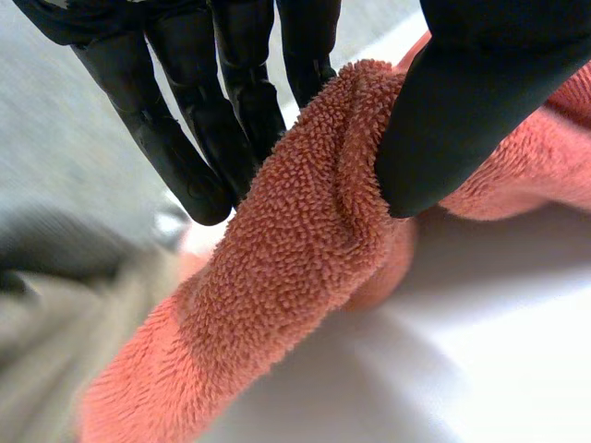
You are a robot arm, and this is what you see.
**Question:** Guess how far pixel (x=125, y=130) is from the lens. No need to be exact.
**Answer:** 54 cm

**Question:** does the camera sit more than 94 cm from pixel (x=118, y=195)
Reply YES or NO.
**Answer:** NO

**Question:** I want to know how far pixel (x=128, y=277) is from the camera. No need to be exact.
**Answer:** 27 cm

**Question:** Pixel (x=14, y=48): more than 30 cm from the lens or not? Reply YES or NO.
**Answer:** YES

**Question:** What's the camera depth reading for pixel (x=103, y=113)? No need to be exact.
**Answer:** 52 cm

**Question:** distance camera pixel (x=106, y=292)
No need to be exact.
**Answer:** 25 cm

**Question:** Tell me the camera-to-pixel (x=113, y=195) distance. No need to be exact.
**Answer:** 56 cm

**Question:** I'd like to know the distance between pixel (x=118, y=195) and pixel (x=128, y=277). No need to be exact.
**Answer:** 34 cm

